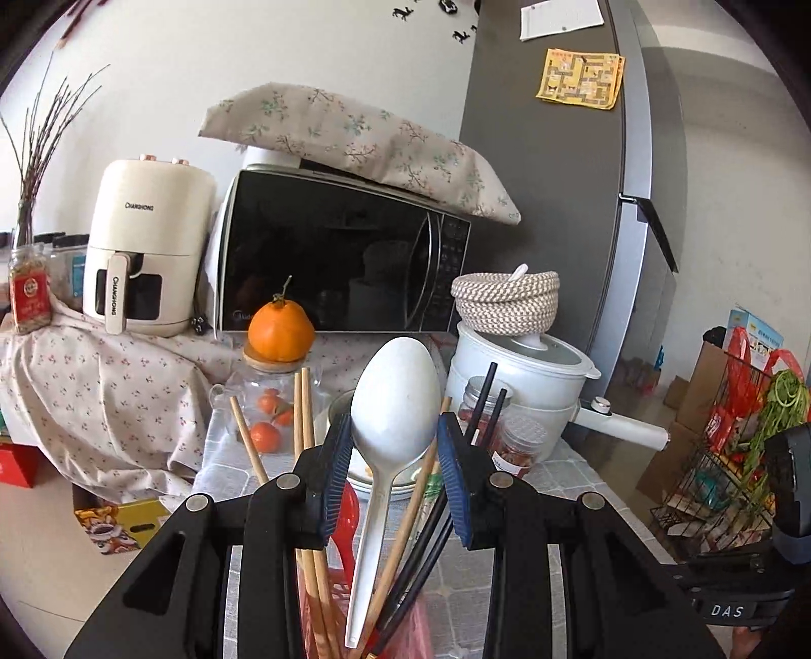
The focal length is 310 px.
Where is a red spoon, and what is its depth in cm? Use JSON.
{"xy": [350, 509], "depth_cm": 15.8}
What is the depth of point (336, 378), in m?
0.589
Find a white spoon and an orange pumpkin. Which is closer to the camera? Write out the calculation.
White spoon: pixel (395, 401), depth ≈ 11.8 cm
Orange pumpkin: pixel (280, 330), depth ≈ 32.7 cm
Depths: 11.8 < 32.7
Closer: white spoon
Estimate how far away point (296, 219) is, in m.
0.417
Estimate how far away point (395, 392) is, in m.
0.119
